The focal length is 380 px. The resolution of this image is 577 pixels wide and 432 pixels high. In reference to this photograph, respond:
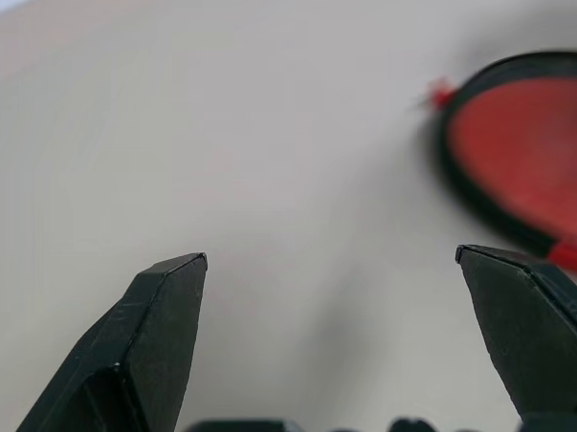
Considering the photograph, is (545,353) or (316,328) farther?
(316,328)

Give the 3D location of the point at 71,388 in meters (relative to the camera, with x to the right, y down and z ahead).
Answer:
(-0.032, 0.026, 0.055)

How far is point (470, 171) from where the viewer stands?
20.0 centimetres

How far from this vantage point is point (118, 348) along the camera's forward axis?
6.1 cm

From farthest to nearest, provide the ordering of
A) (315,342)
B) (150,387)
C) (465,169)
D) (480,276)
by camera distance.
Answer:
1. (465,169)
2. (315,342)
3. (480,276)
4. (150,387)

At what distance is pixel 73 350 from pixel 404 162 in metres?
0.192

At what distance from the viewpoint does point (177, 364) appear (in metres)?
0.078

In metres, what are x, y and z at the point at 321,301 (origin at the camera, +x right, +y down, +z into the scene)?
(0.014, 0.036, 0.156)

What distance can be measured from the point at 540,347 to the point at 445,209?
130 millimetres

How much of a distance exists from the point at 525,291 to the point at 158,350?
0.235 ft

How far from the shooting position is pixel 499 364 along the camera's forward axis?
0.271ft

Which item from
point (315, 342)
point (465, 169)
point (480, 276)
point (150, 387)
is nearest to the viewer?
point (150, 387)

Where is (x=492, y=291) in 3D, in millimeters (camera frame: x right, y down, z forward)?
(47, 17, 86)

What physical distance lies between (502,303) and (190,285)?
0.234 feet

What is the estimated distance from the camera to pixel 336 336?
0.144m

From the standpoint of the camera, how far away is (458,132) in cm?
21.7

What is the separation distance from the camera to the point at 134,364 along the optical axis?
0.199ft

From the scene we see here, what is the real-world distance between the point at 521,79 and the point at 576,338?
0.231 meters

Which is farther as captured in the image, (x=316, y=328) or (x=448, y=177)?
(x=448, y=177)

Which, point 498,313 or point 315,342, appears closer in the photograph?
point 498,313

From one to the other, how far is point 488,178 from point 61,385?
0.667 feet

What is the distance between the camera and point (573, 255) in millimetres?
163

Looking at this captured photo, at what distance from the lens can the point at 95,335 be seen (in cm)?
6.3
